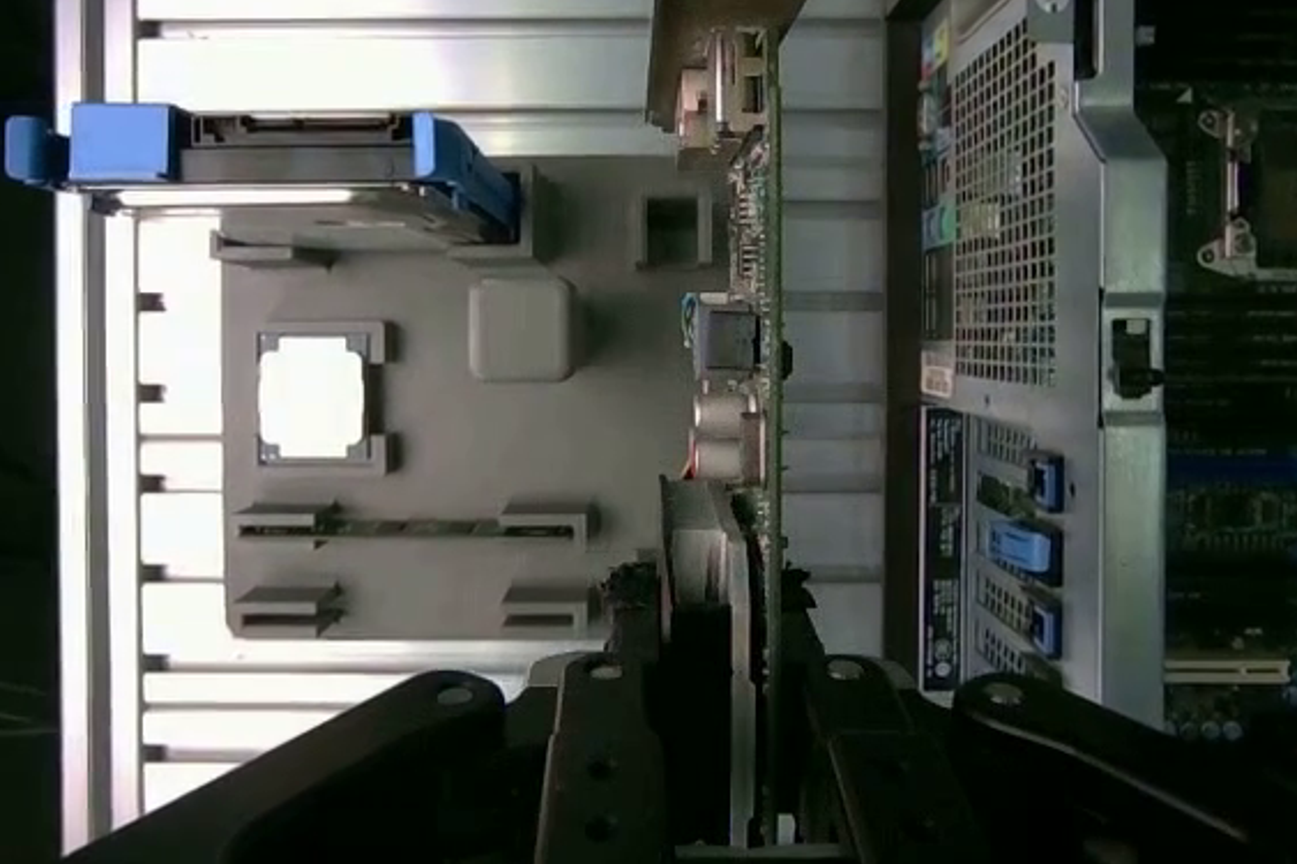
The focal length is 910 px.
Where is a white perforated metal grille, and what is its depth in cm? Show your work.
Location: (1005, 88)
Edges: (1004, 35), (1004, 381)
Apparent size = 381 - 35 = 346 px
Physical size ≈ 11.1 cm
Depth = focal length · physical size / apparent size = 910 · 11.1 / 346 = 29.2 cm
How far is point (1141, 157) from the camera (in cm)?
22.7
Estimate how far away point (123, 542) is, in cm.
40.0
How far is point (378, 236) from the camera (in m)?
0.331
